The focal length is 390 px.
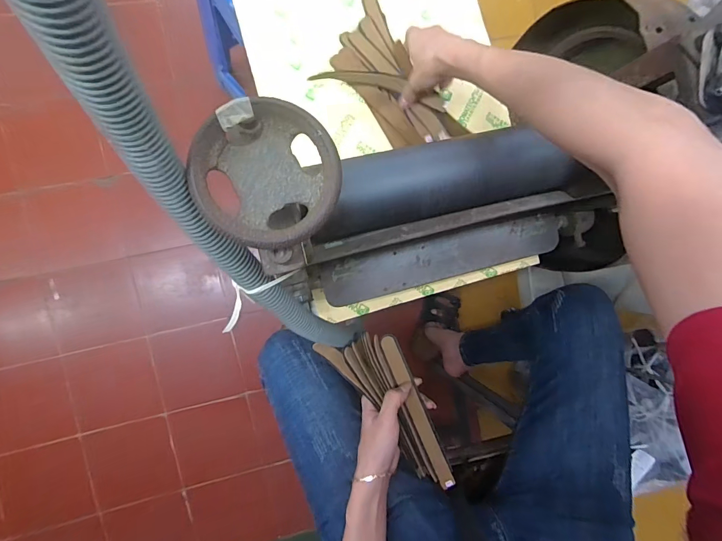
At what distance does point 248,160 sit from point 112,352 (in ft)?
2.973

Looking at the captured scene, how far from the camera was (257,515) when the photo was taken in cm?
99.4

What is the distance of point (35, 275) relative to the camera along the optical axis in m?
0.907

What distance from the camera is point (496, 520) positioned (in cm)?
47.0

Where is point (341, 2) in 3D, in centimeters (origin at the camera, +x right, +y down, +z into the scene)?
(-2.8, -37.7, 54.6)

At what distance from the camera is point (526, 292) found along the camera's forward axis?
1.003m

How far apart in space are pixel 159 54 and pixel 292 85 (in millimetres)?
651

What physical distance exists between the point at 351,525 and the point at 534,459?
255 mm

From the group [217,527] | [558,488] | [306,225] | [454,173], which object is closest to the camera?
[306,225]

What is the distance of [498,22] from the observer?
3.553ft

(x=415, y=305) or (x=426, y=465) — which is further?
(x=415, y=305)

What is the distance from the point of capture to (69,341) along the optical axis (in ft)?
2.959

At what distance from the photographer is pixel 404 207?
39.1 centimetres

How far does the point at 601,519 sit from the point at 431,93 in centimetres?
56.7

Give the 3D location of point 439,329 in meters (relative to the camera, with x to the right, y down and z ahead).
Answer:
(0.203, 0.152, 1.001)

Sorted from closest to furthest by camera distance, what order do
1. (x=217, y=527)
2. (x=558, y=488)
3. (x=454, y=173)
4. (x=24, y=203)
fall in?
1. (x=454, y=173)
2. (x=558, y=488)
3. (x=24, y=203)
4. (x=217, y=527)

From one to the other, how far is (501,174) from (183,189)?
0.316m

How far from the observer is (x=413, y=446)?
0.462 meters

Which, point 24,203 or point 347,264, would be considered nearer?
point 347,264

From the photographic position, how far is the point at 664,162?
0.750 ft

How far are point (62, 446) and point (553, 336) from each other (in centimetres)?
106.6

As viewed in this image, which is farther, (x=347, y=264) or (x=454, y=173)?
(x=347, y=264)

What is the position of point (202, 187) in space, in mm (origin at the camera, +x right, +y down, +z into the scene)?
(-86, -45, 210)
